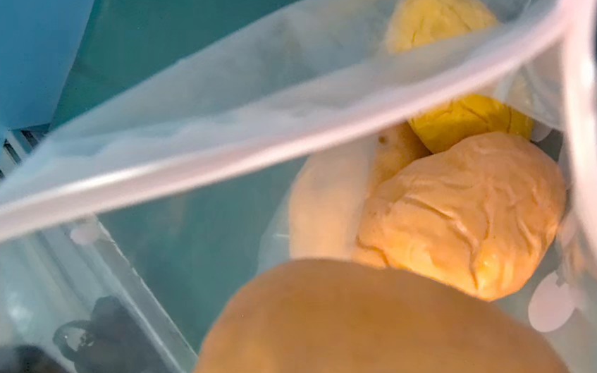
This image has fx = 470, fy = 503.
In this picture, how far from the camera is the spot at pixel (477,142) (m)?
I'd say 0.168 m.
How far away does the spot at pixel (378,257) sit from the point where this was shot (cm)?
The camera is 17.1 cm from the spot at pixel (378,257).
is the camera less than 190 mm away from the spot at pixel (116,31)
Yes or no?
no
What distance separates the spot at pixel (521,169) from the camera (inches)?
About 6.3 in from the camera.
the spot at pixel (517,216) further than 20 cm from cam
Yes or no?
no
